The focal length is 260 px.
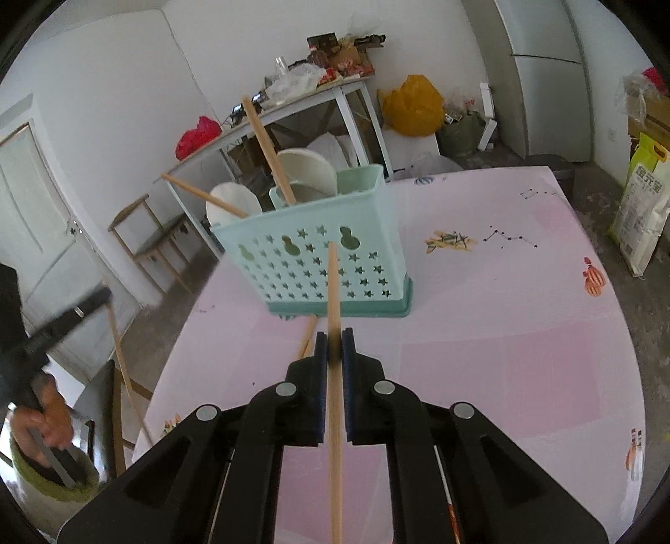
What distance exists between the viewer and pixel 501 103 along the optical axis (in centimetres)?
120.2

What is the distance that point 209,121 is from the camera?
1043mm

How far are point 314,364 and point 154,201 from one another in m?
2.09

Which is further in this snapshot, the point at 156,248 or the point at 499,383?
the point at 156,248

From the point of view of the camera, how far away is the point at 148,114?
1.39 metres

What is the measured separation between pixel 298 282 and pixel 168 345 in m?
1.33

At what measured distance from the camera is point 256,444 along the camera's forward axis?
0.170ft

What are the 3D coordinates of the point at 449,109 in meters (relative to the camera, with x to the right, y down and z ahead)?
(0.841, -1.200, 1.421)

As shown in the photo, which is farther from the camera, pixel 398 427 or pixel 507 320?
pixel 507 320

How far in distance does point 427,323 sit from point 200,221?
2137 mm

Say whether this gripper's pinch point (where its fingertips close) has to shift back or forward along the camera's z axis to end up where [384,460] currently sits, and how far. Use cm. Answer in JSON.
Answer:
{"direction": "forward", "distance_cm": 3.1}

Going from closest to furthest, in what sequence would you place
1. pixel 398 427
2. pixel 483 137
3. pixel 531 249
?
pixel 398 427, pixel 531 249, pixel 483 137

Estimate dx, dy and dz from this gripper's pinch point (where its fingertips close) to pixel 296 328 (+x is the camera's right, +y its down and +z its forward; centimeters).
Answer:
(-4.3, 2.5, 17.2)

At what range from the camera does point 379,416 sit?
6.7cm

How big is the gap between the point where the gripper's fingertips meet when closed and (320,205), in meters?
0.11

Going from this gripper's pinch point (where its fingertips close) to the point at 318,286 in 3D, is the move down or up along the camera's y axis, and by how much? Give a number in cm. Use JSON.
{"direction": "up", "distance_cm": 2.6}

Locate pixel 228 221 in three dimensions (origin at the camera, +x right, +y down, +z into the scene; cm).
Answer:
(-10.4, -5.5, 24.3)

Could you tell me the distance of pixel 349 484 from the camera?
0.502 ft

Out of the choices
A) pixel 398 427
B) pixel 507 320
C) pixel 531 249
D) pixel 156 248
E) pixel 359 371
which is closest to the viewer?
pixel 398 427

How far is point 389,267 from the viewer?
0.22 m

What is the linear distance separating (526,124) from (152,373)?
259.0cm

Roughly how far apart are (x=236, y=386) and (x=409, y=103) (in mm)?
1659

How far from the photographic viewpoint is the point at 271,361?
27.6cm

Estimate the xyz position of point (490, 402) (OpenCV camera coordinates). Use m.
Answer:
(0.128, 0.101, 0.160)

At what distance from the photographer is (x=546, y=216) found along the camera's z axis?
10.53 inches

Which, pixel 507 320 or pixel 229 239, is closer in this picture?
pixel 507 320

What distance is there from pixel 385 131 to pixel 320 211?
1.60m
